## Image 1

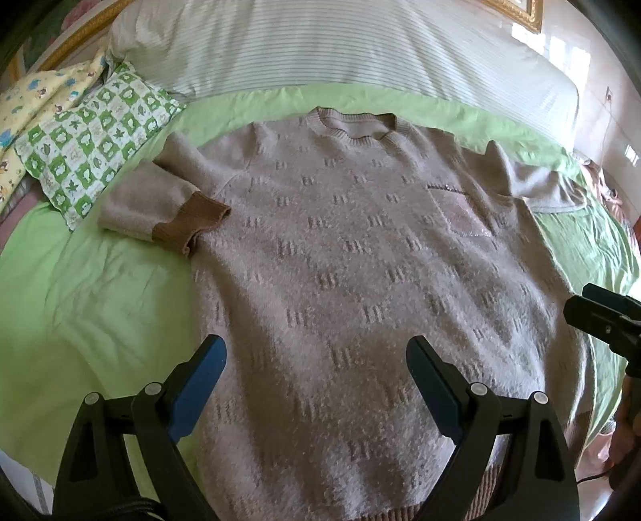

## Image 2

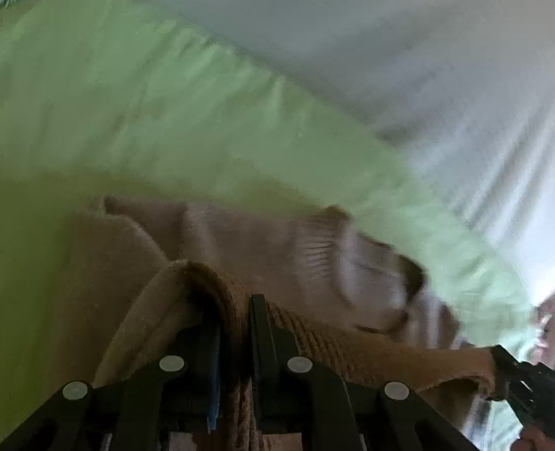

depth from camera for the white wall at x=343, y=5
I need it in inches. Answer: Approximately 9.0 inches
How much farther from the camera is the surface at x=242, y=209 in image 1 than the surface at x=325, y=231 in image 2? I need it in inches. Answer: 1.8 inches
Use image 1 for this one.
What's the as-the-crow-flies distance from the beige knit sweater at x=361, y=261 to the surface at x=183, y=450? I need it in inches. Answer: Approximately 9.3 inches
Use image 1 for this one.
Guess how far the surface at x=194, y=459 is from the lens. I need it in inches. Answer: Approximately 5.0 inches
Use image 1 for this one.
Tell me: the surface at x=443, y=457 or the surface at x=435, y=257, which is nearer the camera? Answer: The surface at x=443, y=457
